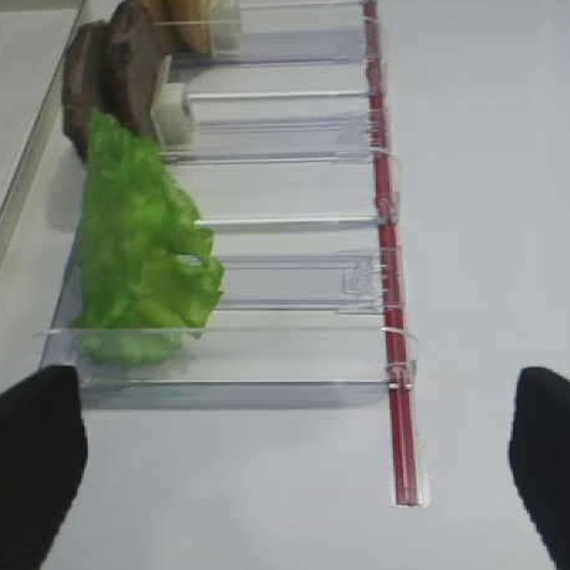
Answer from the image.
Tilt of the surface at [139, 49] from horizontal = 86°
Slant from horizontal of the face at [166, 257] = 60°
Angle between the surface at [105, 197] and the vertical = 58°
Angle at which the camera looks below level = 56°
